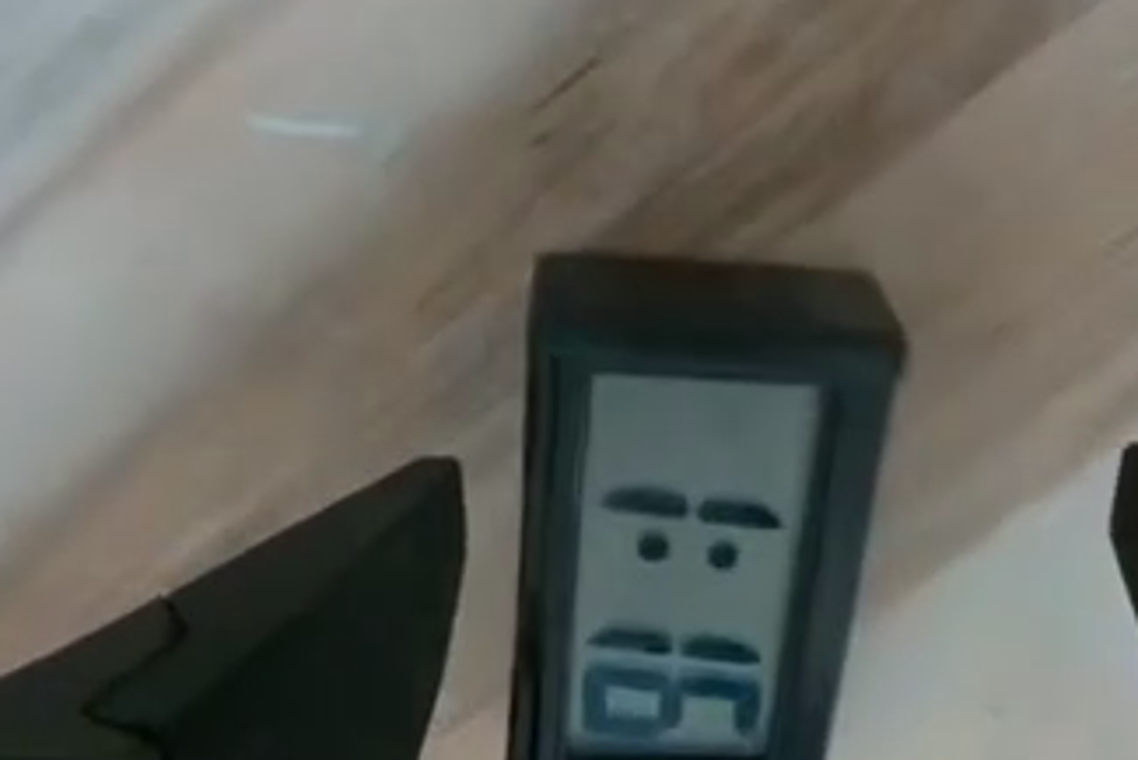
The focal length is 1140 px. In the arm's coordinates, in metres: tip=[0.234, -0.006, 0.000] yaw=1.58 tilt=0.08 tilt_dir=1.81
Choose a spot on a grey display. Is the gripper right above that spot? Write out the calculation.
Grey display: at (702, 537)
Where the gripper would land: (805, 503)
Error right in the image ≈ -0.010 m
Error up in the image ≈ 0.001 m
Image right, in the arm's axes = (cos(yaw), sin(yaw)) = (cos(1.58), sin(1.58)) = (-0.009, 1.000)
Image up, in the arm's axes = (-sin(yaw), cos(yaw)) = (-1.000, -0.009)
Move = error right × image right + error up × image up = -0.010 × (-0.009, 1.000) + 0.001 × (-1.000, -0.009) = (-0.001, -0.010) m
New position = tip + move = (0.234, -0.006) + (-0.001, -0.010) = (0.233, -0.016) m
Length of the move = √((-0.001)² + (-0.010)²) = 0.010 m
Lined up (within 0.02 m)? 0.010 < 0.02, so yes
